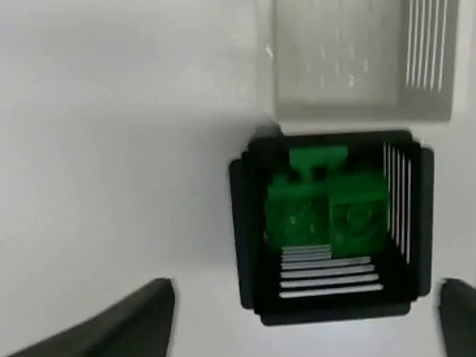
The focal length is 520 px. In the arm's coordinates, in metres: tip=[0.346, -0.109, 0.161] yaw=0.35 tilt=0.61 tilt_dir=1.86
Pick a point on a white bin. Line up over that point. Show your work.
White bin: at (364, 28)
Where the gripper would land: (297, 190)
Gap right in the picture ≈ 0.041 m
Gap up in the picture ≈ 0.091 m
Picture right, in the arm's axes = (cos(yaw), sin(yaw)) = (cos(0.35), sin(0.35)) = (0.939, 0.343)
Picture up, in the arm's axes = (-sin(yaw), cos(yaw)) = (-0.343, 0.939)
Move = gap right * picture right + gap up * picture up = 0.041 * (0.939, 0.343) + 0.091 * (-0.343, 0.939) = (0.007, 0.100) m
Goal = tip + move = (0.346, -0.109) + (0.007, 0.100) = (0.353, -0.009) m
Length of the move = sqrt(0.007^2 + 0.100^2) = 0.100 m
Lined up before the move (within 0.02 m)? 0.100 >= 0.02, so no
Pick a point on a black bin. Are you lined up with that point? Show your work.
Black bin: at (397, 274)
Where the gripper would land: (297, 190)
Gap right in the picture ≈ 0.049 m
Gap up in the picture ≈ -0.035 m
Picture right, in the arm's axes = (cos(yaw), sin(yaw)) = (cos(0.35), sin(0.35)) = (0.939, 0.343)
Picture up, in the arm's axes = (-sin(yaw), cos(yaw)) = (-0.343, 0.939)
Move = gap right * picture right + gap up * picture up = 0.049 * (0.939, 0.343) + (-0.035) * (-0.343, 0.939) = (0.058, -0.016) m
Goal = tip + move = (0.346, -0.109) + (0.058, -0.016) = (0.404, -0.125) m
Length of the move = sqrt(0.058^2 + (-0.016)^2) = 0.060 m
Lined up (within 0.02 m)? 0.060 >= 0.02, so no
